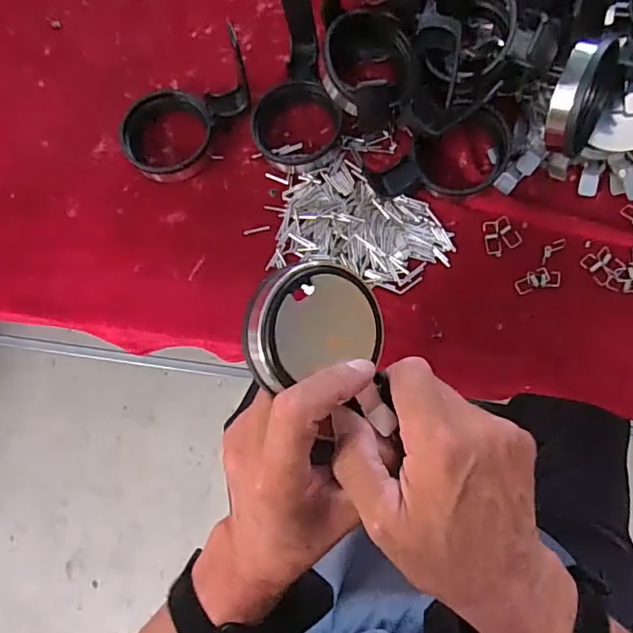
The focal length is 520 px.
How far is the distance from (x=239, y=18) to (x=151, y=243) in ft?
0.67

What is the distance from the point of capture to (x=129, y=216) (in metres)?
0.43

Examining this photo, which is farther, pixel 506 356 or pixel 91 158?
pixel 91 158

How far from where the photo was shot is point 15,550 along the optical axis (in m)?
1.08

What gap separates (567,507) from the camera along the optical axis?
53.3cm

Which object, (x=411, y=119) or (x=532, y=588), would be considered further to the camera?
(x=411, y=119)

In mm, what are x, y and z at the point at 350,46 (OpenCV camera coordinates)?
(28, -214, 423)

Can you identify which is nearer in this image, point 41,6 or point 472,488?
point 472,488

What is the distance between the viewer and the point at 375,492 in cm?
24.8

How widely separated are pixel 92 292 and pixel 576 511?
514mm

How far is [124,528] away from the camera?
1.09 metres

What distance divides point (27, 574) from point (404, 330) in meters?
1.07

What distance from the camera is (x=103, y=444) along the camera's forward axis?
3.665ft

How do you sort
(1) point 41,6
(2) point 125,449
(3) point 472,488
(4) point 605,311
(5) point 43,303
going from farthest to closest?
(2) point 125,449 → (1) point 41,6 → (5) point 43,303 → (4) point 605,311 → (3) point 472,488

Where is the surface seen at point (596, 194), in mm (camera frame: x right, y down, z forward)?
(207, -90, 378)

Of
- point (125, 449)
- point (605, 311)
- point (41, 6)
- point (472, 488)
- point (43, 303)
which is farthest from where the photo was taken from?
point (125, 449)

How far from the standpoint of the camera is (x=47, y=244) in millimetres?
436

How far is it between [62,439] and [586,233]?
108.8 cm

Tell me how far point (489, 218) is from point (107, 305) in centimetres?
30.2

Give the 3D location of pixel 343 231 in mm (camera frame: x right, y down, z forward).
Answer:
(22, -64, 402)

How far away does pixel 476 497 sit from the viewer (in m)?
0.24

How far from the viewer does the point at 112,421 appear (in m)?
1.12

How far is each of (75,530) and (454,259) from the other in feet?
3.41
